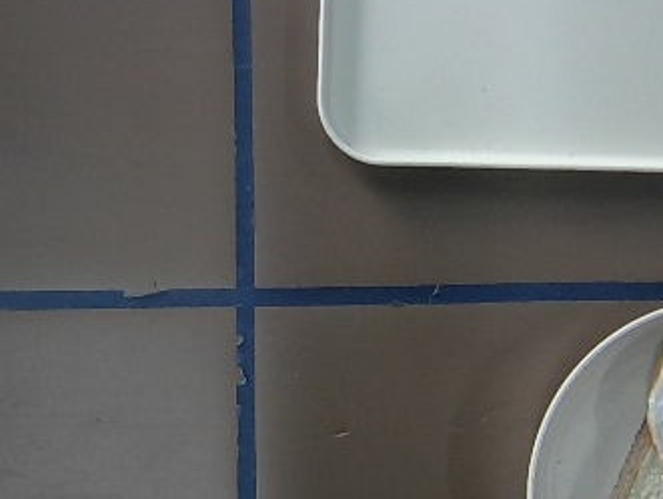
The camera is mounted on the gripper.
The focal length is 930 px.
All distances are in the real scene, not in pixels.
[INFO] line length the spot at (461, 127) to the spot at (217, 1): 5.7in
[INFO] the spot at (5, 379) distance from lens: 18.9in
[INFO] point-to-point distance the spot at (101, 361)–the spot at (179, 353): 1.6in
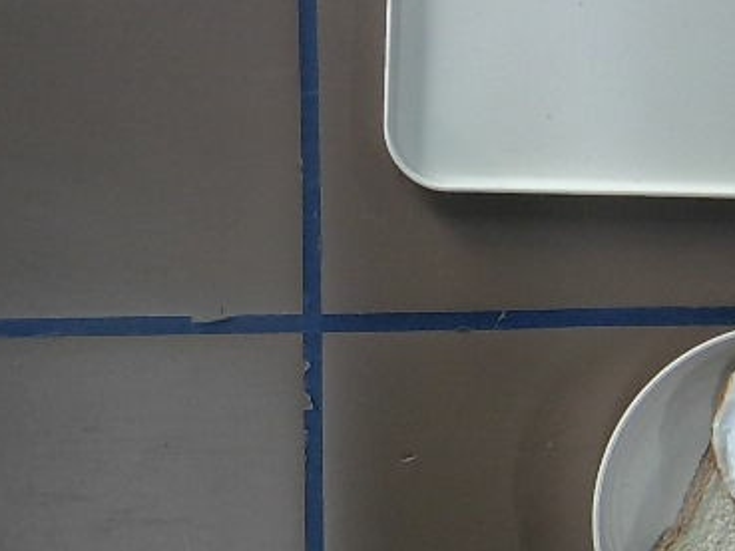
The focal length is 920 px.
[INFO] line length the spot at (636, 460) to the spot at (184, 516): 9.5in
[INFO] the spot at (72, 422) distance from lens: 19.1in
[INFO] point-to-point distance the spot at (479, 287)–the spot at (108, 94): 8.7in
